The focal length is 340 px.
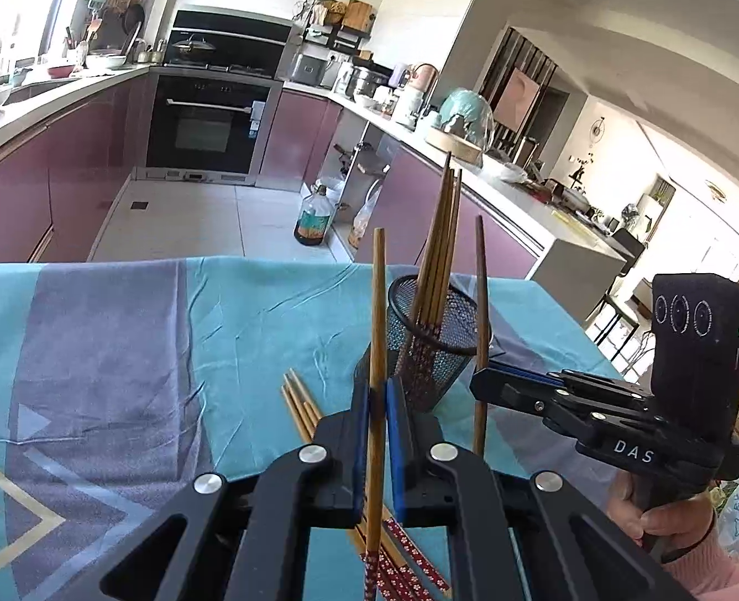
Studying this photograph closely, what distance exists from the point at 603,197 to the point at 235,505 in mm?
5648

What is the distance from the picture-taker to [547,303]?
556mm

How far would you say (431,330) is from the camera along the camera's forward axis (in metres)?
0.264

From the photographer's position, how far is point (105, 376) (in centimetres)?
18.5

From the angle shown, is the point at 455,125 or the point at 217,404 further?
the point at 455,125

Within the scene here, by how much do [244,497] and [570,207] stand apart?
2541 millimetres

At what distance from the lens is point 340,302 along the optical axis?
13.88 inches

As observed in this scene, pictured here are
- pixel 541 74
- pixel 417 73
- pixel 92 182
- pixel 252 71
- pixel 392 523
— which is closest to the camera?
pixel 392 523

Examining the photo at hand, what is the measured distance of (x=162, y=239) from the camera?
1.431 metres

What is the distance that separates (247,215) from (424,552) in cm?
197.0

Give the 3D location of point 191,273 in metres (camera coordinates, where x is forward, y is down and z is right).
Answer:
(0.292, -0.025, -0.170)

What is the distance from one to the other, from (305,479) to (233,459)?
0.151 m

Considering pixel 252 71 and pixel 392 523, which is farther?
pixel 252 71

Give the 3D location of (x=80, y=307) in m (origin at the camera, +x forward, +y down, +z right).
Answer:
(0.212, 0.006, -0.247)

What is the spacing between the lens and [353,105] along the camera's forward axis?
1610mm

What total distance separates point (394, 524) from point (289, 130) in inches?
90.32

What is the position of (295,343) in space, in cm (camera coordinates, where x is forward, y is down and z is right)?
(28.9, 3.7, -6.4)

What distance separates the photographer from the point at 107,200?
126.9 centimetres

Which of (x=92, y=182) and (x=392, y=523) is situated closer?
(x=392, y=523)

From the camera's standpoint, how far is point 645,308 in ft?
11.045

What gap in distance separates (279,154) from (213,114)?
557 millimetres

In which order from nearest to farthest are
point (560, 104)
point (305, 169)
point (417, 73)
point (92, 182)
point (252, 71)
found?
1. point (92, 182)
2. point (417, 73)
3. point (252, 71)
4. point (305, 169)
5. point (560, 104)

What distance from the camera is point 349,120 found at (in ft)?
5.800
